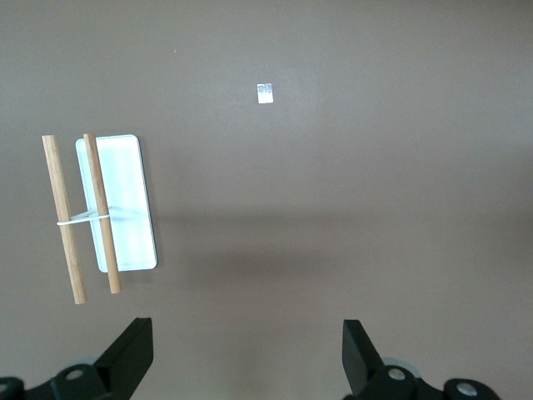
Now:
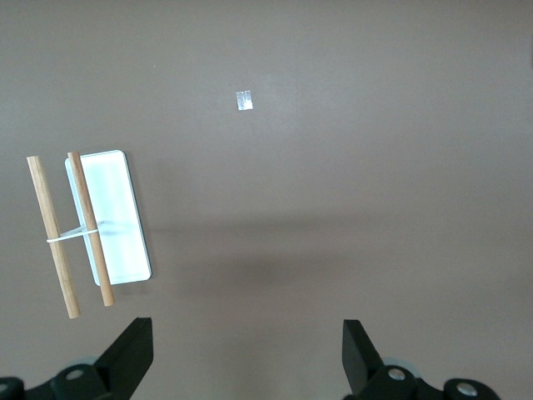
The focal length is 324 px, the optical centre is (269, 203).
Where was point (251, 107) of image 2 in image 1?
[271, 100]
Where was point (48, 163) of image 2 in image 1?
[61, 144]
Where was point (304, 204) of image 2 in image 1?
[317, 202]
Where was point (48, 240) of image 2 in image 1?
[59, 223]
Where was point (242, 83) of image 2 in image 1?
[264, 76]
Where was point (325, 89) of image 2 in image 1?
[347, 88]
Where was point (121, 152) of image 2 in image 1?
[134, 137]
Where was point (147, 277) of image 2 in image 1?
[153, 266]
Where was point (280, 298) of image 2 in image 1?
[285, 295]
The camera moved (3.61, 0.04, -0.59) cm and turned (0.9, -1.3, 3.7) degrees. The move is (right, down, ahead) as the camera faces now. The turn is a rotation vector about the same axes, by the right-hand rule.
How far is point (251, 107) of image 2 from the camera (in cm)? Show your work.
Same point in image 1: (271, 100)
Lens distortion: small
Without the rotation = (271, 100) rotated by (-0.9, 1.3, -3.7) degrees = (272, 105)
Shift in x = 272 − 251 = 21 px
Pixels from centre = 272 − 269 = 3 px
Depth = (focal length × move right − pixels from centre × move ahead) ÷ shift = (324 × 3.61 − 3 × (-0.59)) ÷ 21 = (1169.64 − (-1.77)) ÷ 21 = 1171.41 ÷ 21 = 55.8 cm
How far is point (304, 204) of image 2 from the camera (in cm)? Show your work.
Same point in image 1: (317, 202)
Lens distortion: small
Without the rotation = (317, 202) rotated by (-0.9, 1.3, -3.7) degrees = (325, 204)
Shift in x = 325 − 304 = 21 px
Pixels from centre = 325 − 269 = 56 px
Depth = (focal length × move right − pixels from centre × move ahead) ÷ shift = (324 × 3.61 − 56 × (-0.59)) ÷ 21 = (1169.64 − (-33.04)) ÷ 21 = 1202.68 ÷ 21 = 57.3 cm
